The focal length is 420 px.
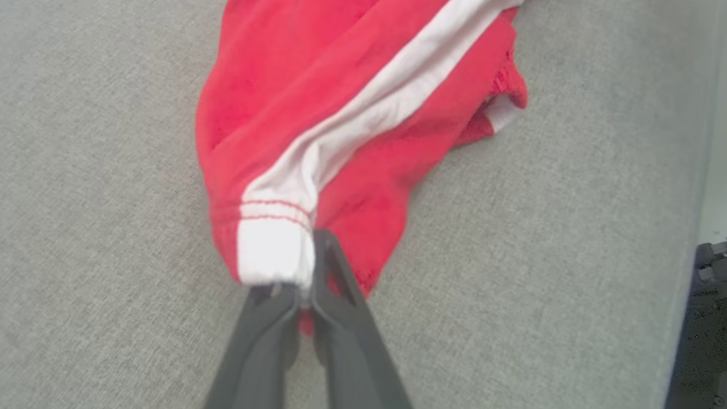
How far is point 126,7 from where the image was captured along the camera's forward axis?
0.242 meters

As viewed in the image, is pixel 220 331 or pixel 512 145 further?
pixel 512 145

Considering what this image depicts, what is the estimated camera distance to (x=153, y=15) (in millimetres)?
239

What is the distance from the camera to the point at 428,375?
0.163 m

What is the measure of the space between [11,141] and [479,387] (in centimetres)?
24.6

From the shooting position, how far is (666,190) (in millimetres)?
218

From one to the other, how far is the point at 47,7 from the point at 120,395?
0.826 feet

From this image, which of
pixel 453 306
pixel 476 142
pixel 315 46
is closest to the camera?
pixel 315 46

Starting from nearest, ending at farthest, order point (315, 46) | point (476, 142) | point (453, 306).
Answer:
point (315, 46), point (453, 306), point (476, 142)

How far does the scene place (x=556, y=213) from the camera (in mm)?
203

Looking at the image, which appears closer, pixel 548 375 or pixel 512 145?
pixel 548 375

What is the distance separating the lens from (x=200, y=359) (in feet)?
0.496

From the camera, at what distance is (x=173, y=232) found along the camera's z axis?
0.566ft

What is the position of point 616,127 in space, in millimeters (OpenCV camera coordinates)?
(130, -39, 231)

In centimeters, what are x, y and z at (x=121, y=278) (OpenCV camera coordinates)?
(-9.8, 3.0, 16.1)

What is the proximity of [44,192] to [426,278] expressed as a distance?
0.177 meters

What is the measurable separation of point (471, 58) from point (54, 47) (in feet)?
0.760

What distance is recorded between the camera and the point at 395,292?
0.174m

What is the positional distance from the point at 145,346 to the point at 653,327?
0.205 metres

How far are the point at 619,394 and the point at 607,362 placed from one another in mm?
12

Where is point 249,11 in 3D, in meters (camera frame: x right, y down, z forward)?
(-0.047, -0.081, 0.172)

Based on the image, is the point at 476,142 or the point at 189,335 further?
the point at 476,142

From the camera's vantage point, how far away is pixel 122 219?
17.4 cm
